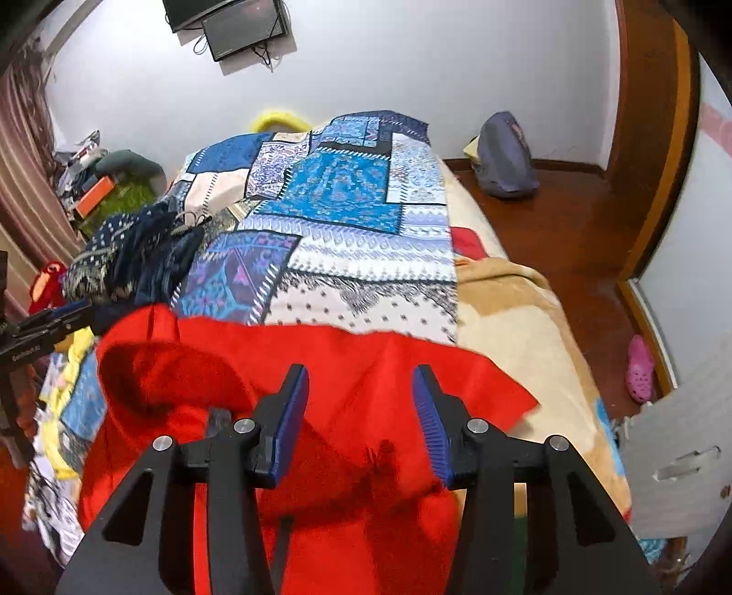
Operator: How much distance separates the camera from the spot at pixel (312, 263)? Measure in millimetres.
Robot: About 379 millimetres.
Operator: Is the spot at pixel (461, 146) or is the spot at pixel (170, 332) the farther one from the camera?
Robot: The spot at pixel (461, 146) is further away.
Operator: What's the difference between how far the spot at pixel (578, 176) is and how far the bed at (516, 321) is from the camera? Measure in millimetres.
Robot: Around 966 millimetres deeper.
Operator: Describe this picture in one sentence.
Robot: A robot's two black grippers reach over a bright red cloth on a bed with a blue and white patchwork-patterned cover, in a room with piled clothes on the left and a doorway on the right.
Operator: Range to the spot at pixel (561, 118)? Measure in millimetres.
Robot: 1030 millimetres.
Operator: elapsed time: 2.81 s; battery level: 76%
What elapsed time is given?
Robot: 2.81 s
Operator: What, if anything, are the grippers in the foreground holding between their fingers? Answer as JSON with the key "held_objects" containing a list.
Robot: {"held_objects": []}
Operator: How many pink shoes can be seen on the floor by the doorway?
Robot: There is one pink shoe by the doorway.
